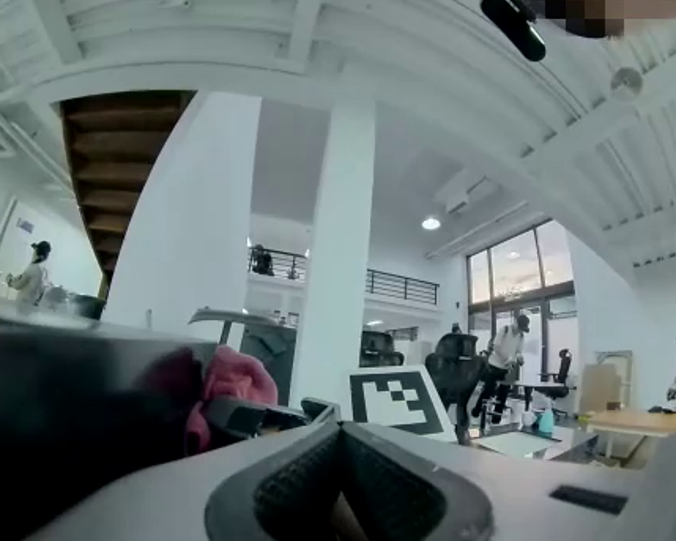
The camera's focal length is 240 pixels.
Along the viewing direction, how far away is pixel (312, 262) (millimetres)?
Roughly 864 millimetres.

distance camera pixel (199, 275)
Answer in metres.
Roughly 1.839 metres.

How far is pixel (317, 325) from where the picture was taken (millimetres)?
Roughly 799 millimetres.

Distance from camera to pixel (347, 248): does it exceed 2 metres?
No.

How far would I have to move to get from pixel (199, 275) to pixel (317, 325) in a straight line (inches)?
Roughly 59.6 inches.

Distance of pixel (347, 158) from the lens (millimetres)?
Roughly 1059 millimetres.

